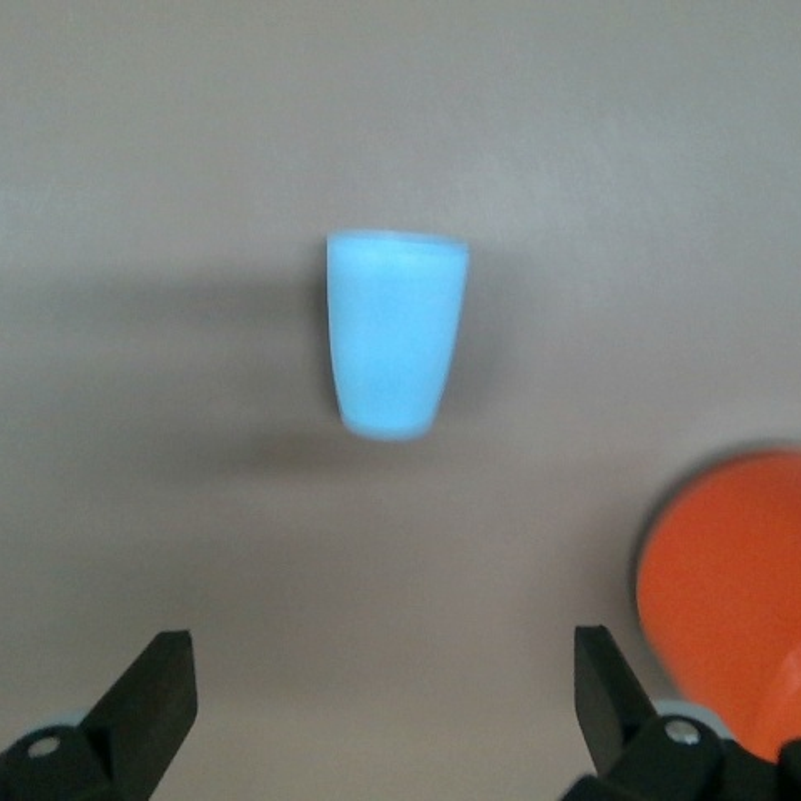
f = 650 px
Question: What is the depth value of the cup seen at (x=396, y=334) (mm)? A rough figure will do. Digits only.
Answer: 330

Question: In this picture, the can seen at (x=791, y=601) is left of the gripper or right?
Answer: right

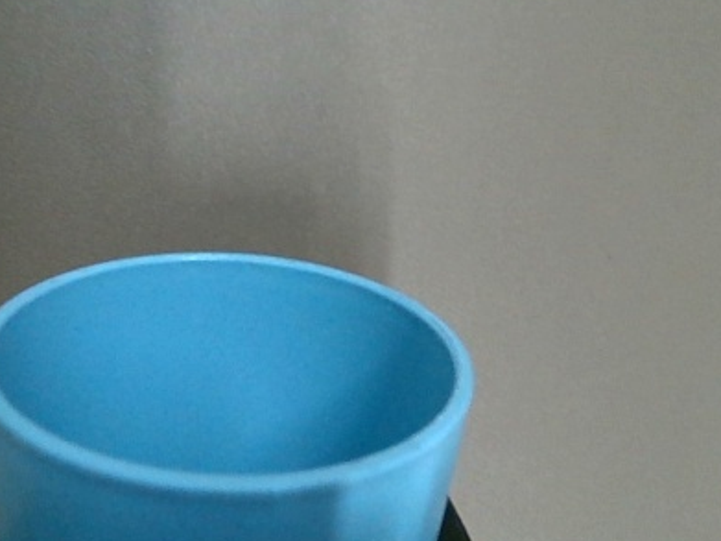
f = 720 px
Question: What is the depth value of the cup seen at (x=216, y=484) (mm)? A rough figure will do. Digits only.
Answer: 87

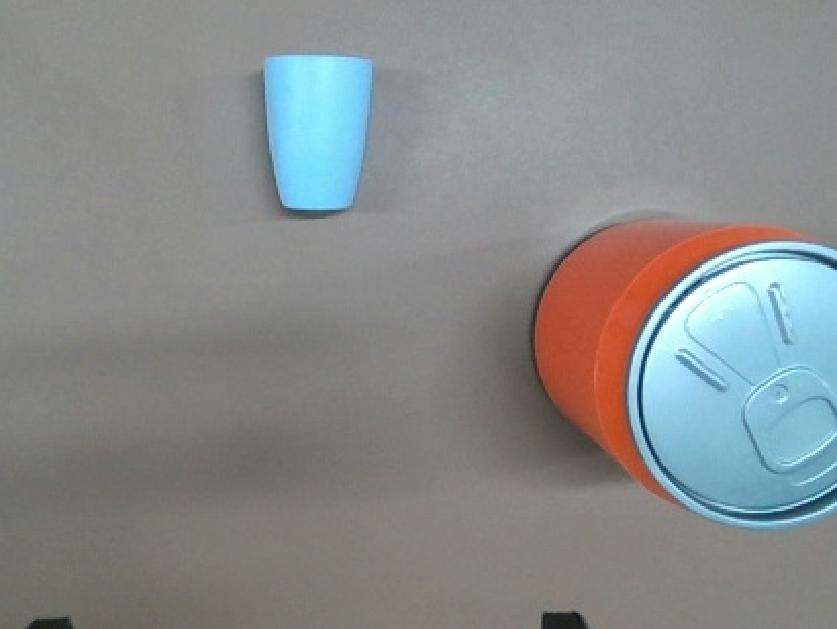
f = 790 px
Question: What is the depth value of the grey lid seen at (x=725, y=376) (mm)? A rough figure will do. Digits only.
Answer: 439

